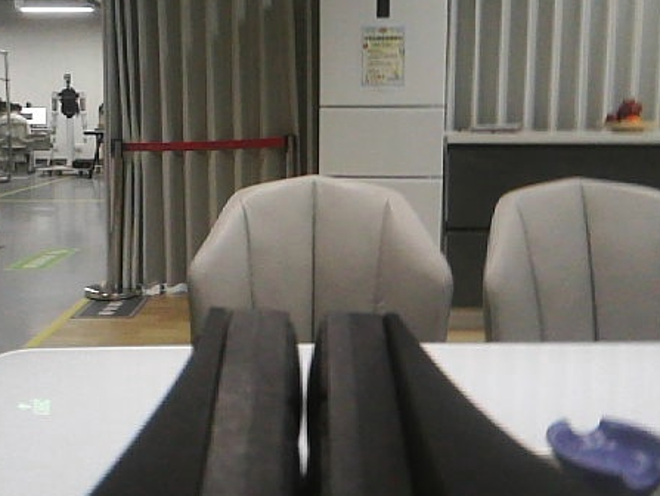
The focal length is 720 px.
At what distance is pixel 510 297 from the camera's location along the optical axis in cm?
129.1

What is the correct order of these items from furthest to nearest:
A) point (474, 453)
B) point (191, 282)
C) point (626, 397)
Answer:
point (191, 282)
point (626, 397)
point (474, 453)

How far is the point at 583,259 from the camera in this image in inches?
55.24

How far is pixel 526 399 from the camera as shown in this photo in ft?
2.541

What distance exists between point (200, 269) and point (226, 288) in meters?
0.062

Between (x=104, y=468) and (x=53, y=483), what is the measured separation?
40mm

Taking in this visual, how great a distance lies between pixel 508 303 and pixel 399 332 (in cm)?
122.3

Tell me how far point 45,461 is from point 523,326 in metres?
0.921

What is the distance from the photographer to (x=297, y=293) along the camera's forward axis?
4.555ft

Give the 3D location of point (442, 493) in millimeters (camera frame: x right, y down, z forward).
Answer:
(11, 24, 73)

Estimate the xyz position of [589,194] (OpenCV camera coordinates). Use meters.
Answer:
(0.506, -0.106, 1.425)

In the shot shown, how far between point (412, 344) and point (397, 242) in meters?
1.257

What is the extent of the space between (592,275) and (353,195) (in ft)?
1.564

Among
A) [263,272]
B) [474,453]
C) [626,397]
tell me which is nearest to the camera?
[474,453]

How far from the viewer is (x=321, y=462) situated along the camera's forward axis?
8.5 centimetres

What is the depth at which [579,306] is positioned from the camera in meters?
1.392

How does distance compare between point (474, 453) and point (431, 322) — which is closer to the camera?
point (474, 453)

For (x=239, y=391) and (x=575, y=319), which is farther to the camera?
(x=575, y=319)

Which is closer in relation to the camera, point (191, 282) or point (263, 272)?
point (191, 282)

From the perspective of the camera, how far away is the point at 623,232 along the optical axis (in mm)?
1392

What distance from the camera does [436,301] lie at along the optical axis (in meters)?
1.301

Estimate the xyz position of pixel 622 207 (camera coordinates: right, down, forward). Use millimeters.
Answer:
(557, -79, 1401)

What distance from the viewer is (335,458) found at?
0.278 feet
